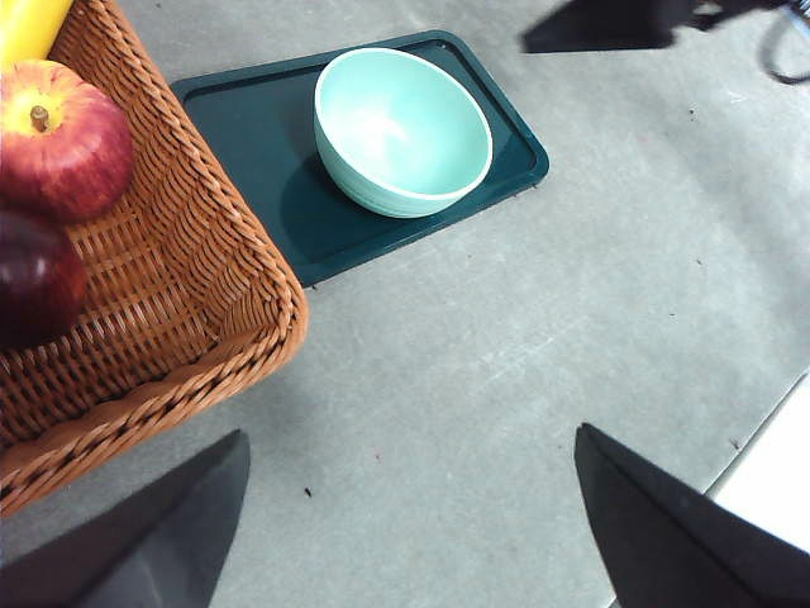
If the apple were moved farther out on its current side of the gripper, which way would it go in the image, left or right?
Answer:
left
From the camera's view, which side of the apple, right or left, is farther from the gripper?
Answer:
left
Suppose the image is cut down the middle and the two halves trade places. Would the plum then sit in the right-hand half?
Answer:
yes
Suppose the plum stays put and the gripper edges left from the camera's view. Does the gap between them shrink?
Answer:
yes
